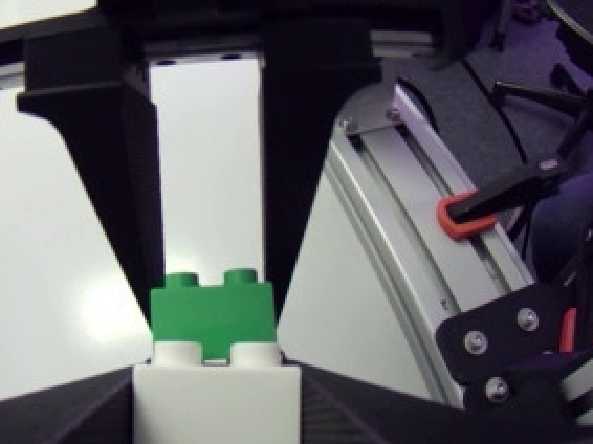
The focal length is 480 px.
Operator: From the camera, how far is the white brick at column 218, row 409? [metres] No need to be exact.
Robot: 0.09 m.
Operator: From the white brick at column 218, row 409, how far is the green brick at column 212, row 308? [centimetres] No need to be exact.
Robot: 4 cm.
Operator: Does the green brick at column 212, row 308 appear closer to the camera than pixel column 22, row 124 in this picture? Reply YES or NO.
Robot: YES.
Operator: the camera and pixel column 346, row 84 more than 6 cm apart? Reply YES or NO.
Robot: YES.
